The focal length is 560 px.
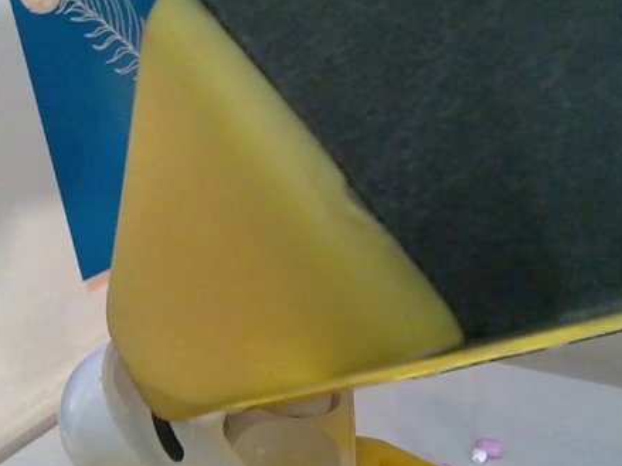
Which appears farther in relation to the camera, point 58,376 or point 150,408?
point 58,376

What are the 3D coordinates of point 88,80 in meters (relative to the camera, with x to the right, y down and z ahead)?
(-0.248, -0.170, 0.611)

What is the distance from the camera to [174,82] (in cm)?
4.3

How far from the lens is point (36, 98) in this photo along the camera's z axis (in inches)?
21.94

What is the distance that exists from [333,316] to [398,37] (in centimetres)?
2.0

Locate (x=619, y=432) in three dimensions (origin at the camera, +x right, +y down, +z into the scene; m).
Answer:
(0.272, 0.177, 0.501)

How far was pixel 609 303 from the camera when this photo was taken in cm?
3.4

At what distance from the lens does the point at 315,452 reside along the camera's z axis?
0.07 meters

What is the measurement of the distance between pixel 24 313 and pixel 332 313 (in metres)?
0.61

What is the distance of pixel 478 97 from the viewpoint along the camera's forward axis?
0.04m

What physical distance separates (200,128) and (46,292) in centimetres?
61.2

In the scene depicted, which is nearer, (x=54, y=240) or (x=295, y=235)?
(x=295, y=235)

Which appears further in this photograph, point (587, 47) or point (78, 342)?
point (78, 342)

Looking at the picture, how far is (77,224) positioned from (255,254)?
624mm

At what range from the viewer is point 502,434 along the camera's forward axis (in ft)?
1.67

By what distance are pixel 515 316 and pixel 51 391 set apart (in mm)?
660

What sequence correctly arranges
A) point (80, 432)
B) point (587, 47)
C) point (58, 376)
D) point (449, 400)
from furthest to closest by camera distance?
point (58, 376)
point (449, 400)
point (80, 432)
point (587, 47)

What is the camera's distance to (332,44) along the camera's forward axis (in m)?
0.04

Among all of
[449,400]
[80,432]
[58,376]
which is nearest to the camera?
[80,432]

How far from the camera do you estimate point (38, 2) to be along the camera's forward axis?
0.55 metres

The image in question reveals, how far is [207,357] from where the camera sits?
0.05m

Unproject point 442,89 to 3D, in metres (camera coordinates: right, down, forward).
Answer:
(0.009, -0.009, 0.038)

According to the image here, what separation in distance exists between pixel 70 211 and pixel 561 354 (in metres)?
0.58
